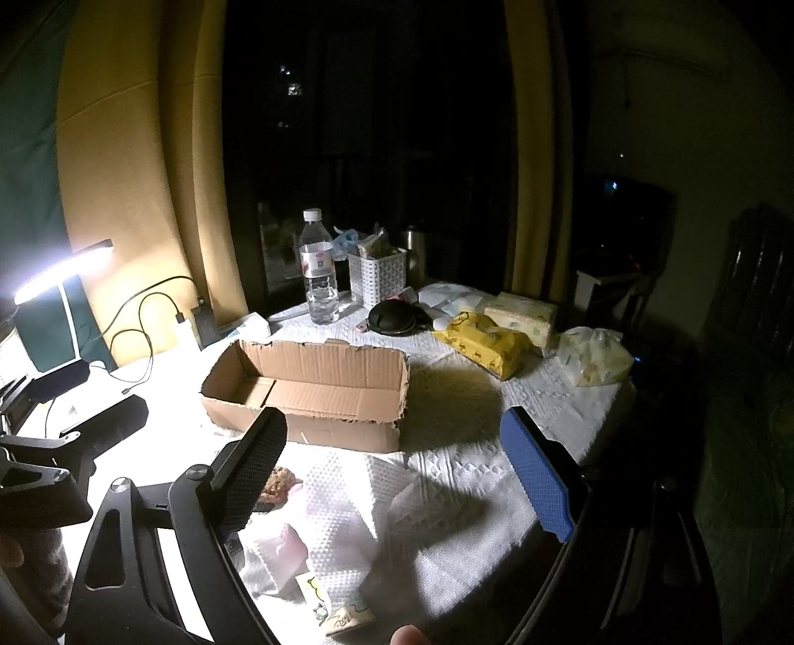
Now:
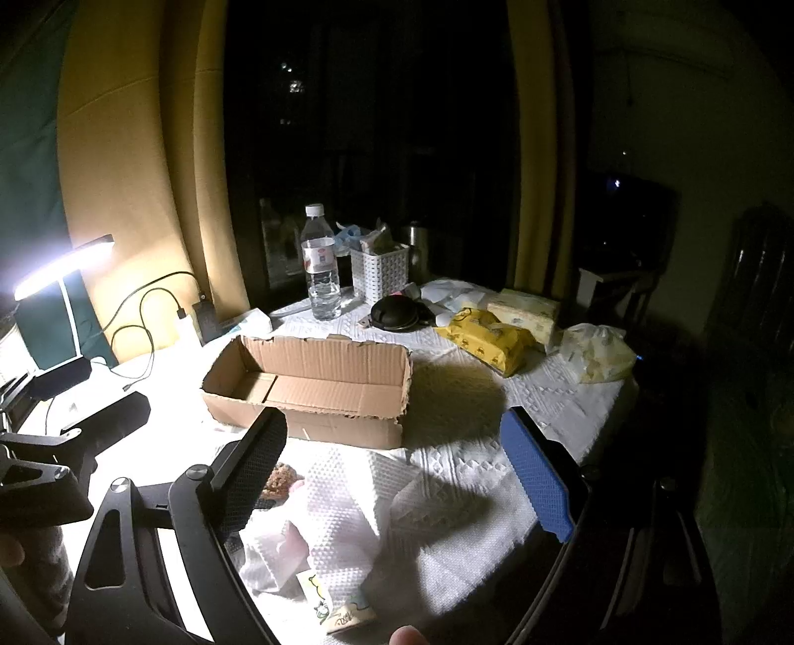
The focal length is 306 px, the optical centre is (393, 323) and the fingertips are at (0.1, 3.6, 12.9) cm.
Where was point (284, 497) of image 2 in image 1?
[283, 501]
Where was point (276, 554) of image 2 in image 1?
[275, 557]
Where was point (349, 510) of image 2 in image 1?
[347, 513]
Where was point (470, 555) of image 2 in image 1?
[468, 557]
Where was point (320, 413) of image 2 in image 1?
[319, 417]
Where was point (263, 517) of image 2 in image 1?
[262, 520]
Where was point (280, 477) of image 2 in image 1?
[279, 481]
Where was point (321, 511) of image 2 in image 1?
[320, 514]
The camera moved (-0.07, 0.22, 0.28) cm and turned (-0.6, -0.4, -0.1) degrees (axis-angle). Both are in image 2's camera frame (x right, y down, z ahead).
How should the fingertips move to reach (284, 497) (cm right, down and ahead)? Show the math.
Same point in image 1: (283, 501)
Lens distortion: too large to triangulate
Estimated depth: about 24.2 cm
Right of the camera: about -10.3 cm
Down from the camera: about 16.4 cm
From the fingertips = (right, down, depth) - fingertips = (-10.3, 16.4, 24.2) - (0.1, 3.6, 12.9) = (-10.4, 12.8, 11.3) cm
If I closed now, would that point be between the fingertips? no
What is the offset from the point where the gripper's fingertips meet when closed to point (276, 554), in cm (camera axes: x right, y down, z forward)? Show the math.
Same point in image 1: (275, 557)
Lens distortion: too large to triangulate
Estimated depth: about 19.6 cm
Right of the camera: about -10.2 cm
Down from the camera: about 20.1 cm
From the fingertips = (right, down, depth) - fingertips = (-10.2, 20.1, 19.6) - (0.1, 3.6, 12.9) = (-10.3, 16.5, 6.7) cm
If I closed now, would that point be between the fingertips? no
